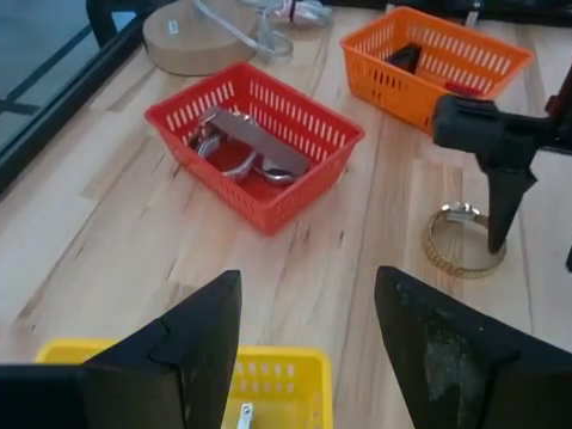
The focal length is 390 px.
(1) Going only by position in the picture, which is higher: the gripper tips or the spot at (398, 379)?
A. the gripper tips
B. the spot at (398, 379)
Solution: A.
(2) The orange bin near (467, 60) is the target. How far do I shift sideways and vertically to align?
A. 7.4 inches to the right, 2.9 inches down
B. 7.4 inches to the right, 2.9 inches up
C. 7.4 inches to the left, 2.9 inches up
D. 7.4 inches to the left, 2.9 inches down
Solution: B.
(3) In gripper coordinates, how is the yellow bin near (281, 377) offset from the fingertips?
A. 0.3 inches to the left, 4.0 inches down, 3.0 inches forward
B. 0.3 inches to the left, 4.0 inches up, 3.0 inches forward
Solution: A.
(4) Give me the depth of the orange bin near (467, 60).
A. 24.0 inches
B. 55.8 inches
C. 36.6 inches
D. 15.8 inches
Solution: D.
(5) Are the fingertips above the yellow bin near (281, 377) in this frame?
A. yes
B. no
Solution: A.
